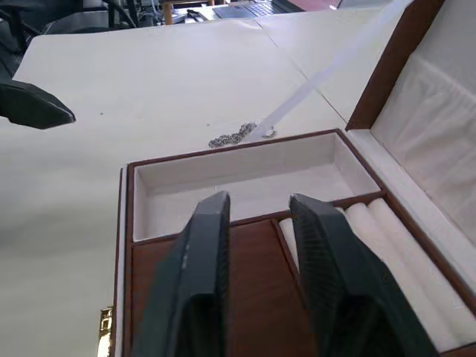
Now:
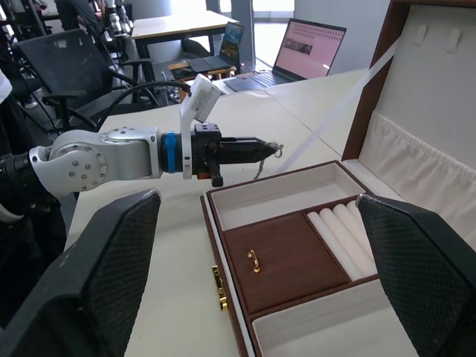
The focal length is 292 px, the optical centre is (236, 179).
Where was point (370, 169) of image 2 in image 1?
[389, 150]
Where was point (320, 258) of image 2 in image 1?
[290, 320]
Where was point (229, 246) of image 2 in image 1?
[134, 276]
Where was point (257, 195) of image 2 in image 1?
[212, 174]
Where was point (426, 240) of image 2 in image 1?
on the gripper
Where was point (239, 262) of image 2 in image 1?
[140, 315]
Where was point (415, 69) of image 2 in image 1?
out of view
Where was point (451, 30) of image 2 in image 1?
out of view
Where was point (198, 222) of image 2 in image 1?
hidden
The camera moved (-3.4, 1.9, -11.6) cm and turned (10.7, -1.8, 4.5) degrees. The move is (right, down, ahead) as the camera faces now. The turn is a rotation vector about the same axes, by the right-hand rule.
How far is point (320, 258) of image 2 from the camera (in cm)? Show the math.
Same point in image 1: (290, 320)
Lens distortion: small
With the camera's turn undone = (290, 320) rotated by (-10.7, 1.8, -4.5) degrees = (321, 390)
Disparity in y = 390 - 258 = 132 px
Pixels from centre = 390 - 179 = 211 px
Depth = (focal length * move down - pixels from centre * move ahead) / disparity = (292 * 1.9 - 211 * (-11.6)) / 132 = (554.8 - (-2447.6)) / 132 = 3002.4 / 132 = 22.7 cm
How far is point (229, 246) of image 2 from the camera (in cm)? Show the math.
Same point in image 1: (134, 276)
Lens distortion: small
With the camera's turn undone = (134, 276) rotated by (-10.7, 1.8, -4.5) degrees = (146, 348)
Disparity in y = 348 - 246 = 102 px
Pixels from centre = 348 - 179 = 169 px
Depth = (focal length * move down - pixels from centre * move ahead) / disparity = (292 * 1.9 - 169 * (-11.6)) / 102 = (554.8 - (-1960.4)) / 102 = 2515.2 / 102 = 24.7 cm
